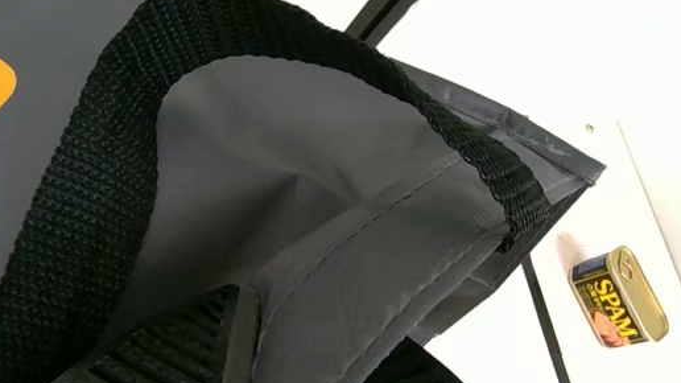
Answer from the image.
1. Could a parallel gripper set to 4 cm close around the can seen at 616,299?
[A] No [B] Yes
[A] No
